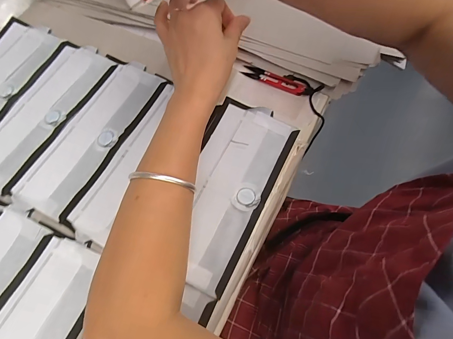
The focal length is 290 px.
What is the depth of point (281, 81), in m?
0.44
